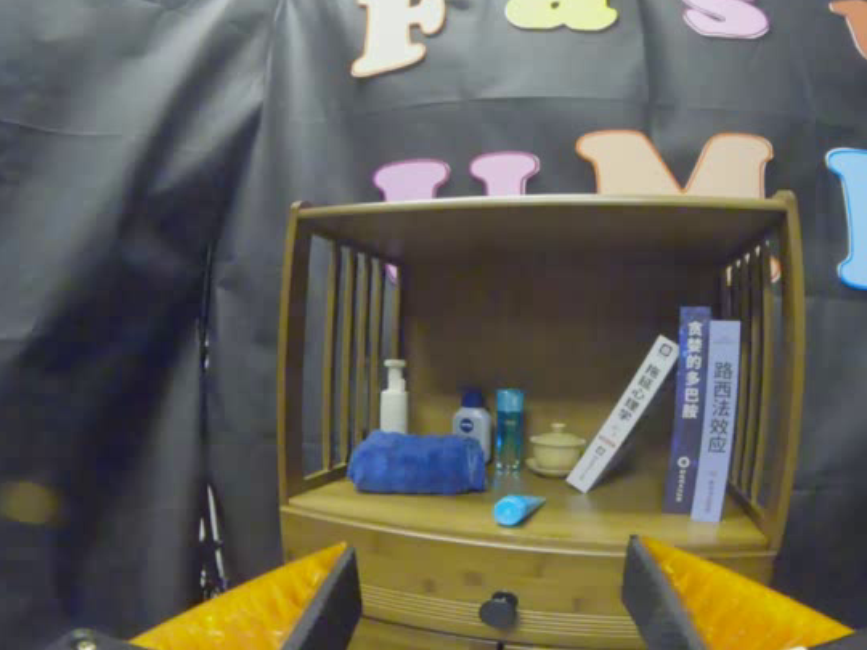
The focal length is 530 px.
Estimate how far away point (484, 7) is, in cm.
94.5
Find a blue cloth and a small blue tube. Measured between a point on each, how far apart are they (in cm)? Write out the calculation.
Blue cloth: pixel (407, 463), depth ≈ 61.8 cm
Small blue tube: pixel (514, 507), depth ≈ 51.7 cm
Offset across the image ≈ 13.0 cm
Depth offset = 61.8 - 51.7 = 10.1 cm
Total distance = √(offset across the image² + depth offset²) = √(13.0² + 10.1²) = 16.5 cm
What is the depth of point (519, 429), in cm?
76.0
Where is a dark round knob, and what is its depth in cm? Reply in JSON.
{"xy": [500, 612], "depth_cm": 44.8}
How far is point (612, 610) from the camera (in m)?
0.448
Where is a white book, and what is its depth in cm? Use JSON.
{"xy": [606, 443], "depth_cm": 64.7}
